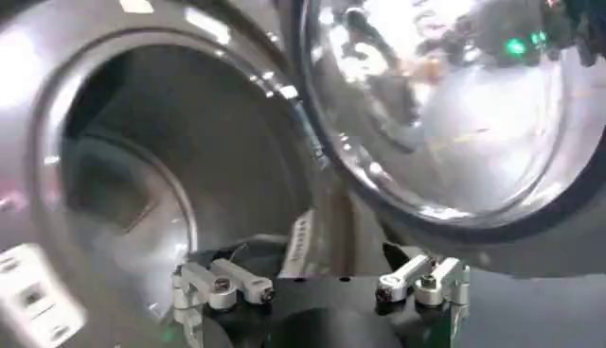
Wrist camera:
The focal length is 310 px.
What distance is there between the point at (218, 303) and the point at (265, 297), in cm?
The distance is about 2.0 cm.

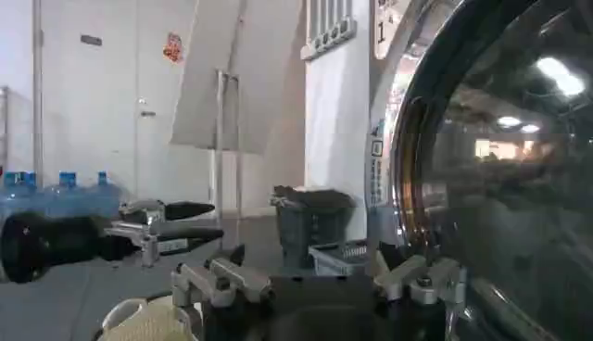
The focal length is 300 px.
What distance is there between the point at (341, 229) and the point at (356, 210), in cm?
The distance is about 15.6 cm.

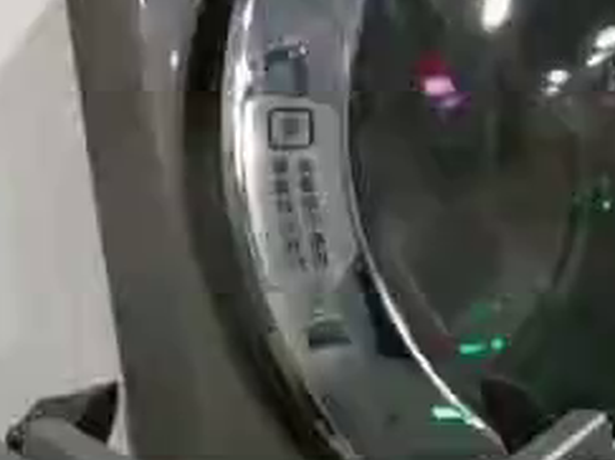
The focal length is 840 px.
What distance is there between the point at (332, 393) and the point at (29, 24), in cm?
The distance is about 88.5 cm.

